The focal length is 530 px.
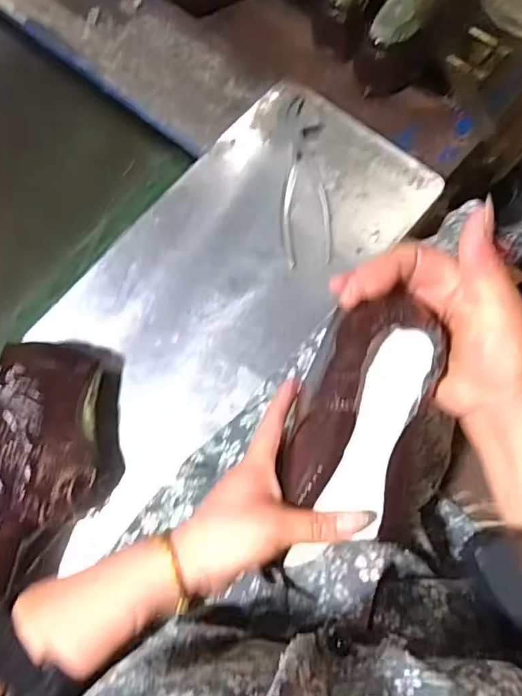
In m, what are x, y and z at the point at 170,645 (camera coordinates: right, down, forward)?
(-0.046, 0.152, 0.265)

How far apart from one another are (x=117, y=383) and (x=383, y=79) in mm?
492

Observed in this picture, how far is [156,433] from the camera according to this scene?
1.672ft

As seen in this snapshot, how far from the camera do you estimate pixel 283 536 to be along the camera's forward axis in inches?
13.07

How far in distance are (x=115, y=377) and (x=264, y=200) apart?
0.235 metres

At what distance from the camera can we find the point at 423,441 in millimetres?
466

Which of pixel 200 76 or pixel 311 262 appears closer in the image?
pixel 311 262

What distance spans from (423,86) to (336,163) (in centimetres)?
21.2

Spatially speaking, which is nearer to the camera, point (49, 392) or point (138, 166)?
point (49, 392)

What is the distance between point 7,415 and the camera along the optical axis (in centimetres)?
43.9

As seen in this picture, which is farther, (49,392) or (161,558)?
(49,392)

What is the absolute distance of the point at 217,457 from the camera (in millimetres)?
459

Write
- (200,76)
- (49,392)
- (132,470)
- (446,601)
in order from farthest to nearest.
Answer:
1. (200,76)
2. (132,470)
3. (49,392)
4. (446,601)

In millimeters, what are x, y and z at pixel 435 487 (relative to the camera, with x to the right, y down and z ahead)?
(163, 130, 484)

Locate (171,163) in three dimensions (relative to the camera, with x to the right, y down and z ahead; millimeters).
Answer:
(-100, -207, 603)

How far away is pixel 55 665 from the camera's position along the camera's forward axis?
297mm

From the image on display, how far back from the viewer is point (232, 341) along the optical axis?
52.8cm

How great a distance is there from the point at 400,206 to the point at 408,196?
0.013 meters

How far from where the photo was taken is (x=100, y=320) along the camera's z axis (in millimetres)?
534

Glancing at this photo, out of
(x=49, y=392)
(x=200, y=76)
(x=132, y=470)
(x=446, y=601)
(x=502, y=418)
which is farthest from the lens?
(x=200, y=76)

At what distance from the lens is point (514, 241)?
3.472 feet

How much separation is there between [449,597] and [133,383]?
0.334 meters

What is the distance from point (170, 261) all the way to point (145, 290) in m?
0.040
